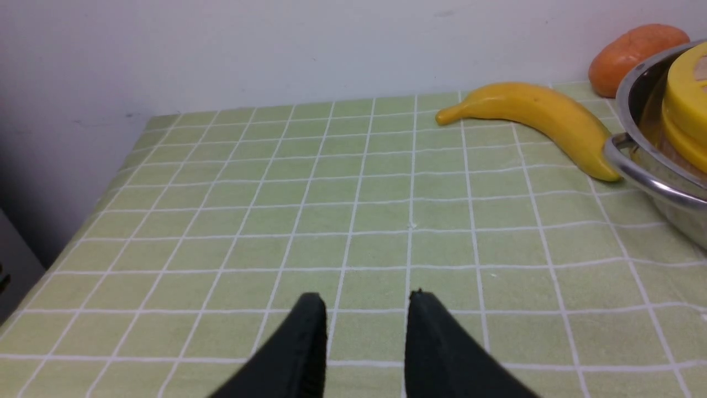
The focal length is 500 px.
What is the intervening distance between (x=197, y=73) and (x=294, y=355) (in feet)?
1.86

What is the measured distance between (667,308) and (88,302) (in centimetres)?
39.3

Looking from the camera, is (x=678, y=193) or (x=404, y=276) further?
(x=404, y=276)

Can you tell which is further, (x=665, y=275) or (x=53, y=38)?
(x=53, y=38)

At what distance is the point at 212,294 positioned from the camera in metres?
0.36

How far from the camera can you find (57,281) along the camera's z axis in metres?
0.39

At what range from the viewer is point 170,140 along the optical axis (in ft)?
1.86

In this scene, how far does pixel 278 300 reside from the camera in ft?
1.15

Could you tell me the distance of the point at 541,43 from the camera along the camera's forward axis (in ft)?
1.76

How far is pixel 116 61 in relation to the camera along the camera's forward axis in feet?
1.94

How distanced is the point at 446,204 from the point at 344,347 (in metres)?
0.16

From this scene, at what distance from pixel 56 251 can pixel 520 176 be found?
29.42 inches

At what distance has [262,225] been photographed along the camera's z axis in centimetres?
42.1

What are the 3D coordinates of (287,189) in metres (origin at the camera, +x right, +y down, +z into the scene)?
(-0.063, -0.015, 0.461)

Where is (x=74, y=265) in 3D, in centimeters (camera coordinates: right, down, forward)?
(-22.7, 4.9, 40.5)

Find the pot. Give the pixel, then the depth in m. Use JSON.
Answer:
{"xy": [652, 182], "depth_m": 0.313}

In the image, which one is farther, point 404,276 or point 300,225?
point 300,225

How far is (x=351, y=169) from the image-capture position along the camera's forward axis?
1.561 ft
